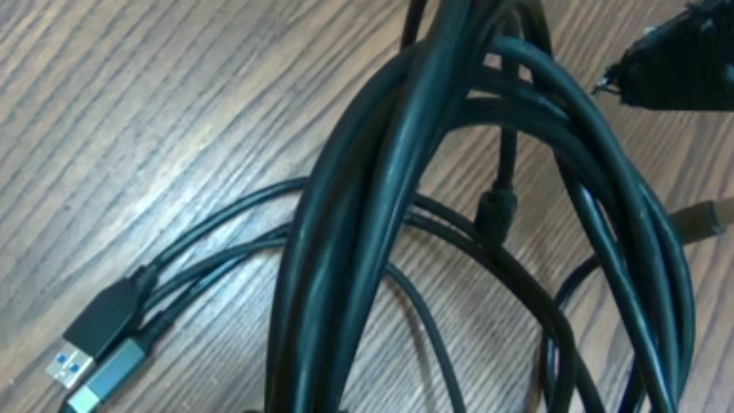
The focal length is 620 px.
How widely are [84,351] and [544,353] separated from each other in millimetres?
171

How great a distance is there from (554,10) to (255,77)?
0.136 metres

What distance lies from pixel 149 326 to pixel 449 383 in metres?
0.112

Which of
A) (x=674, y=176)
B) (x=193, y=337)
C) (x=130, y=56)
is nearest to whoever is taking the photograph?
(x=193, y=337)

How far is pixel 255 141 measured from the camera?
0.242 metres

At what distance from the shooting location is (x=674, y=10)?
0.972 ft

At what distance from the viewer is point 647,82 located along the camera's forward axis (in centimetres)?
11.7

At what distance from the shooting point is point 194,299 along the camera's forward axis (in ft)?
0.729

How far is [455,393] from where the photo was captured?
0.759ft

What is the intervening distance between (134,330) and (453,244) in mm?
122

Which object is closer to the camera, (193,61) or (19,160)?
(19,160)

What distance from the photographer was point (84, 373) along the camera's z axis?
0.207m

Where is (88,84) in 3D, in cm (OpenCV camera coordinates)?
(-10.9, -4.8, 23.4)

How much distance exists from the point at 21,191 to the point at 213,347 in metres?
0.092

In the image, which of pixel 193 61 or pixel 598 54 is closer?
pixel 193 61

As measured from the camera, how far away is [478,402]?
0.234 metres

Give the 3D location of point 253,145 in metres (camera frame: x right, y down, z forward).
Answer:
(-0.045, -0.024, 0.241)

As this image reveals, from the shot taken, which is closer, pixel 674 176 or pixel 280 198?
pixel 280 198

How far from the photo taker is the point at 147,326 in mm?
215

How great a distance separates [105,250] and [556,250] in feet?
0.576

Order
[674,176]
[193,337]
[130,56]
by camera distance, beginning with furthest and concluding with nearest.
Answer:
[674,176] > [130,56] > [193,337]

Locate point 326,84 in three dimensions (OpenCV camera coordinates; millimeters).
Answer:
(-17, -50, 254)

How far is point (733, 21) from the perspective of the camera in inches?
4.05
